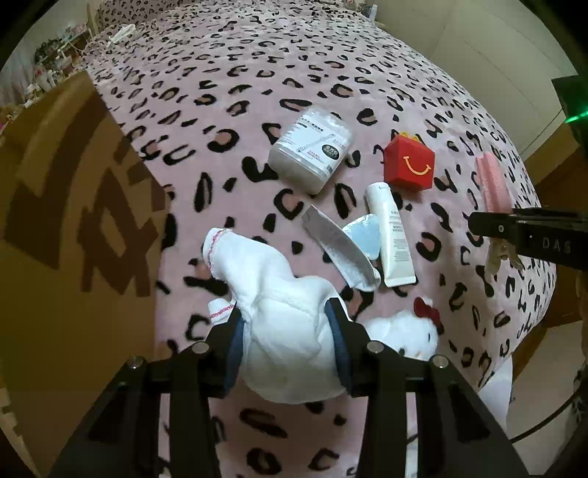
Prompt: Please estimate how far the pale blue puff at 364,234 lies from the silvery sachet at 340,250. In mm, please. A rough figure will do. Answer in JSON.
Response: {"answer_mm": 28}

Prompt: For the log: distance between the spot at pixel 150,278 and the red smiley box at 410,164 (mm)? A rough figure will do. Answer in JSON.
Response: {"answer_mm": 290}

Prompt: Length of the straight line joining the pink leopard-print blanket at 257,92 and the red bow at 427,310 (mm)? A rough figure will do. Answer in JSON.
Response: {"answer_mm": 335}

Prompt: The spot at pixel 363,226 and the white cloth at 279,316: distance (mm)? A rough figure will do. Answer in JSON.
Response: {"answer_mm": 142}

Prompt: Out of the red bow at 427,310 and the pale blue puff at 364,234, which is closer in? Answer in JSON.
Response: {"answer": "red bow"}

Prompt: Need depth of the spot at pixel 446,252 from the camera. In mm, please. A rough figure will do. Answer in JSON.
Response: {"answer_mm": 222}

